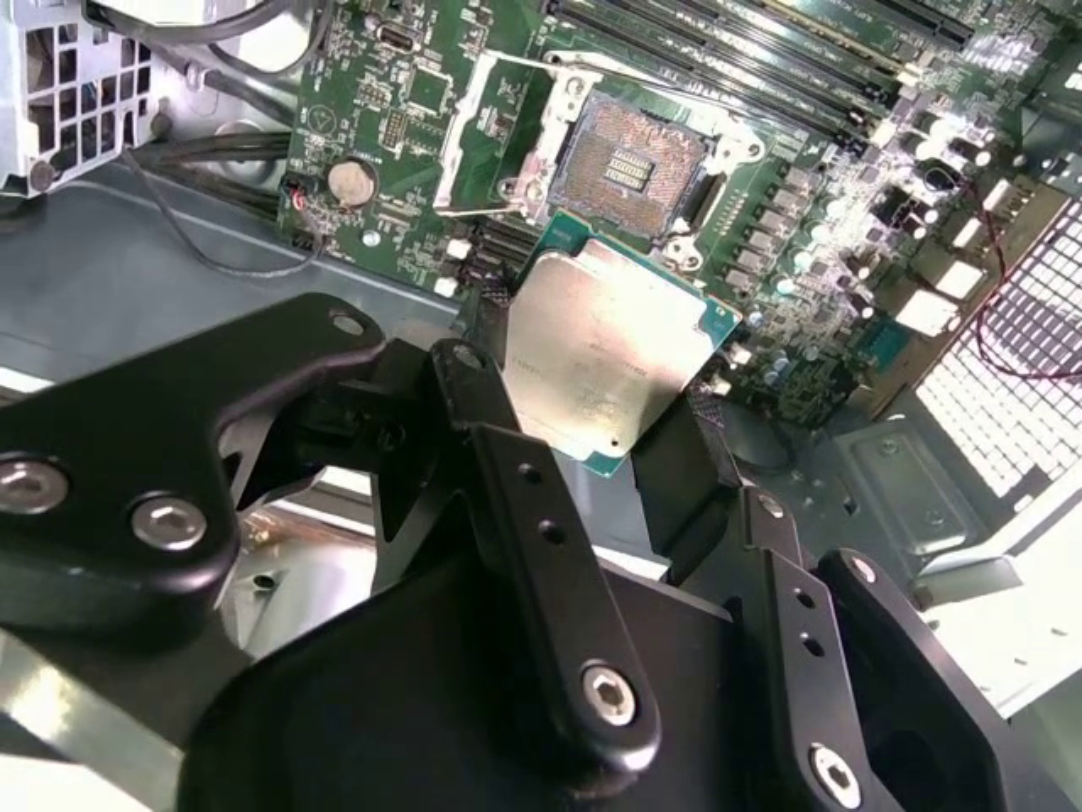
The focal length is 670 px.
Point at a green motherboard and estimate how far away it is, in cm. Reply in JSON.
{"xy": [786, 151], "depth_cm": 29.1}
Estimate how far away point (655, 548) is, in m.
0.137
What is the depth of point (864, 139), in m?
0.279
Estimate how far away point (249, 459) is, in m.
0.090
